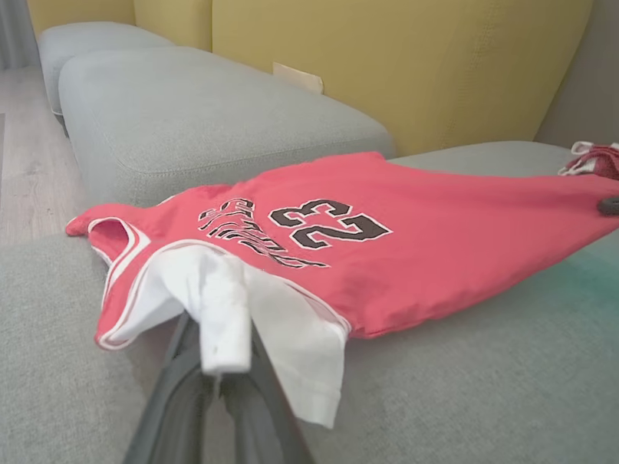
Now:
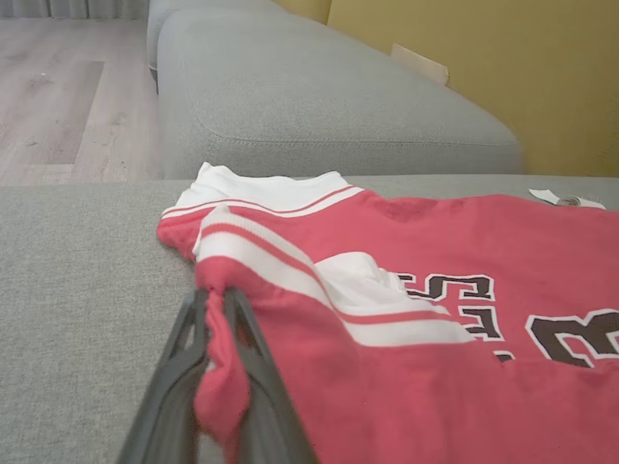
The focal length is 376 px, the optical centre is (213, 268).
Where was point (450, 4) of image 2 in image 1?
[311, 25]
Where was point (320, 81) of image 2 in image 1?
[218, 109]
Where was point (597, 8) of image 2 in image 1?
[421, 15]
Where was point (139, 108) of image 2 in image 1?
[51, 154]
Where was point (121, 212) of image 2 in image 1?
[82, 256]
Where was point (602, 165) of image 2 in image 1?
[453, 137]
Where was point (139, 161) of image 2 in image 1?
[65, 205]
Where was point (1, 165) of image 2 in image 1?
out of view
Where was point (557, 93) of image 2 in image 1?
[407, 86]
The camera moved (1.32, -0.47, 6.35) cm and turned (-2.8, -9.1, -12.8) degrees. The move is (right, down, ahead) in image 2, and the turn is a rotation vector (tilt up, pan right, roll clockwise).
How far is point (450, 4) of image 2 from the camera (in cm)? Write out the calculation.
Match in image 1: (311, 25)
Lens distortion: too large to triangulate
Estimated depth: about 77.8 cm
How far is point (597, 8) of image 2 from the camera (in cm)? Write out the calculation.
Match in image 1: (421, 15)
Lens distortion: too large to triangulate
Estimated depth: about 50.5 cm
